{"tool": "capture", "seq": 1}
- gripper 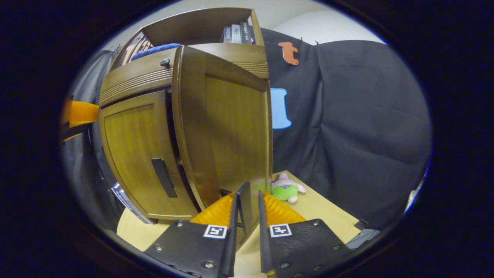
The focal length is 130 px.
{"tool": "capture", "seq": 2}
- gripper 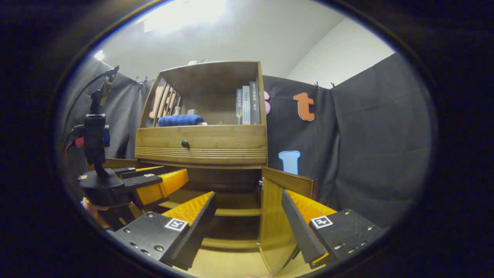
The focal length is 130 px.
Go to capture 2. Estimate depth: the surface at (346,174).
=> 65.6 centimetres
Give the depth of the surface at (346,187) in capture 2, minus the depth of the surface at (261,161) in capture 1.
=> 29.9 centimetres
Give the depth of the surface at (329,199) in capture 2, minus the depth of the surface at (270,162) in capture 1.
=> 38.7 centimetres
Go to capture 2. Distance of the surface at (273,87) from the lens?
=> 88.1 centimetres
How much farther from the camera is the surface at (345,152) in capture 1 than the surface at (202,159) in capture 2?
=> 31.3 centimetres
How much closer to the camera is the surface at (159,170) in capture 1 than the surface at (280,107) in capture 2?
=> 61.0 centimetres
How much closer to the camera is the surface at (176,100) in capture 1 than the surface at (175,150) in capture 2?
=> 26.6 centimetres
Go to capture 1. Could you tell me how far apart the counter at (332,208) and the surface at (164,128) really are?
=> 70.0 centimetres
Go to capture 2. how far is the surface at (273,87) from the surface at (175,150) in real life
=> 86.0 centimetres
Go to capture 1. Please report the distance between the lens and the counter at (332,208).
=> 37.8 centimetres
